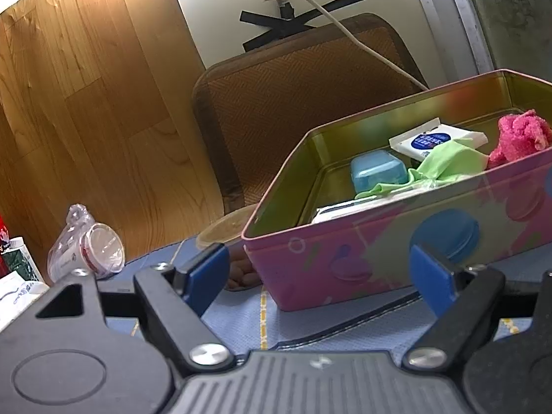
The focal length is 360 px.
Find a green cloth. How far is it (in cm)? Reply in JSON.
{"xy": [446, 163], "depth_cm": 33.0}
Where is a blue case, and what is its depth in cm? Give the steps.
Pixel: (377, 170)
Edges: (350, 176), (404, 163)
Size in pixels = √((404 − 350)² + (176 − 163)²) = 56 px
Physical size ≈ 5.4 cm
Distance from the camera = focal length × physical size / size in pixels = 360 × 5.4 / 56 = 34.7 cm
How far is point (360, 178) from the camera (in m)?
0.329
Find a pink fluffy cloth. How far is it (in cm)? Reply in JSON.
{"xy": [521, 136], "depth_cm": 29.0}
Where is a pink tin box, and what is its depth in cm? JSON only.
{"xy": [476, 230], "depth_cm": 21.1}
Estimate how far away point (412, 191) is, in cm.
28.0
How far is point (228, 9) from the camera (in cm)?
56.2
